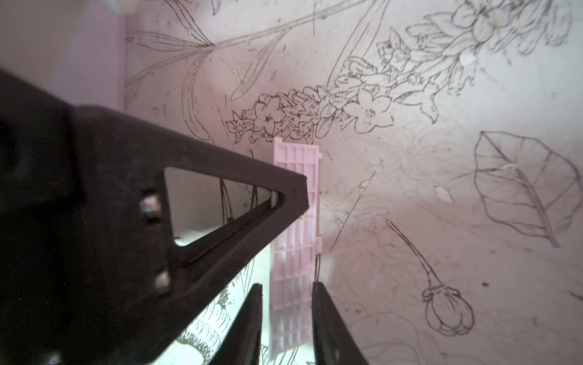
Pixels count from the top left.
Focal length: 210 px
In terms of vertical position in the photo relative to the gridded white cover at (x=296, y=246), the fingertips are further down.
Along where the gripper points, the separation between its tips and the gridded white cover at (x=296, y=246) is 1.3 centimeters.
